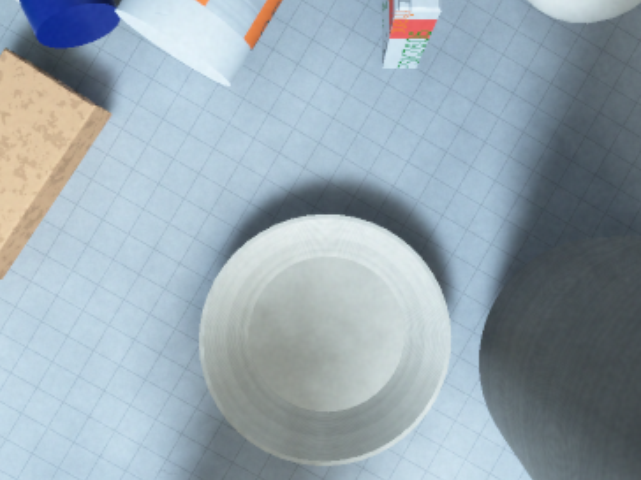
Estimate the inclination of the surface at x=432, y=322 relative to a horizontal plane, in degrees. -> 41 degrees
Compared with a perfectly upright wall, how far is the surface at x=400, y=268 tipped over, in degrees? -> 50 degrees
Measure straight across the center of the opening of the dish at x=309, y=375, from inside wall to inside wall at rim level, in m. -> 0.09m
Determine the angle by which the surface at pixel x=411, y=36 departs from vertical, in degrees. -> 0 degrees
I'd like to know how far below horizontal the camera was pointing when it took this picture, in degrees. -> 88 degrees
